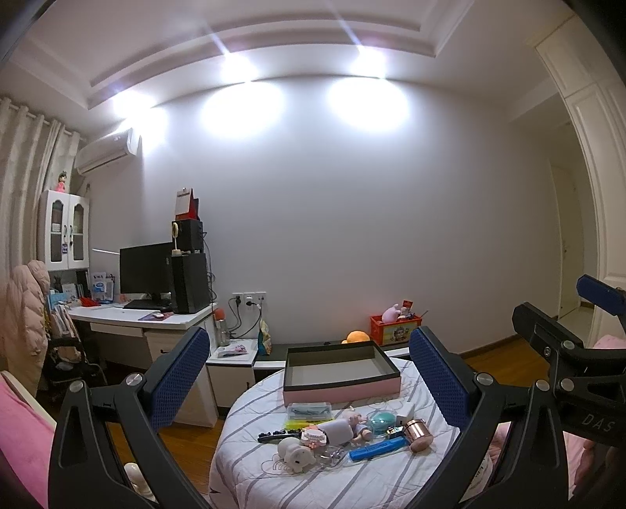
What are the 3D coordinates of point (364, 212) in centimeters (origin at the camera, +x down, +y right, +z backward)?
(-32.8, 41.0, -168.6)

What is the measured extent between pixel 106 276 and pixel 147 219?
0.719m

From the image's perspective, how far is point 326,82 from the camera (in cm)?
166.5

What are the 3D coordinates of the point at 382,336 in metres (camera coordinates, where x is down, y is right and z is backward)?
(0.521, 0.502, -1.487)

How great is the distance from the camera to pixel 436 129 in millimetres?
1687

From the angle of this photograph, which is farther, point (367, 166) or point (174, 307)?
point (367, 166)

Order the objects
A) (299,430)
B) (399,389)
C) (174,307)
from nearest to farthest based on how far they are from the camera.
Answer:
(299,430), (399,389), (174,307)

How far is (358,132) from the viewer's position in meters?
1.674

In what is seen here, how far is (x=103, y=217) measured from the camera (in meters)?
1.657

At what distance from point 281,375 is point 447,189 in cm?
186.9

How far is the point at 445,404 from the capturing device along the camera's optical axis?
2.72 inches

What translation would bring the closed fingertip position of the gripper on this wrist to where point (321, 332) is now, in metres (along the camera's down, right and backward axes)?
(0.507, 0.101, -1.563)

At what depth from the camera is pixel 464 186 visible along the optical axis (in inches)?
67.07

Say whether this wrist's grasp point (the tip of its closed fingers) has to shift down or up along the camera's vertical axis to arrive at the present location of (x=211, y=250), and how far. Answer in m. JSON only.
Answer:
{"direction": "up", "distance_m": 0.090}

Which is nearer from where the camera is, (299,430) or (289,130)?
(299,430)

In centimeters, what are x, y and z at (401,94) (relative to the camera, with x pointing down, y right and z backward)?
(-145.7, 84.1, -167.6)

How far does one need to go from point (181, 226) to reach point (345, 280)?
3.843ft

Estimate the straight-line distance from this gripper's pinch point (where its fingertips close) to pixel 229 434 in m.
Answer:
0.433

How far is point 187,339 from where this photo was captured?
9.4 cm

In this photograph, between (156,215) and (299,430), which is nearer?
(299,430)

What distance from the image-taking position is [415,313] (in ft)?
5.615

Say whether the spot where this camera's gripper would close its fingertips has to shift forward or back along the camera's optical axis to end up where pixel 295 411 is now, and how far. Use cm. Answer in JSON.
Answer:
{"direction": "forward", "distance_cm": 28.9}

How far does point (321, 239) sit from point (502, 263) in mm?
1765

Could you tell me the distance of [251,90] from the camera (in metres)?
1.656

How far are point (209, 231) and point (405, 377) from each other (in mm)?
1566

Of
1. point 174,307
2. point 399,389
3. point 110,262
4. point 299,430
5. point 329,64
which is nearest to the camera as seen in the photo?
point 299,430

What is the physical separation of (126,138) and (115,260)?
1.106 metres
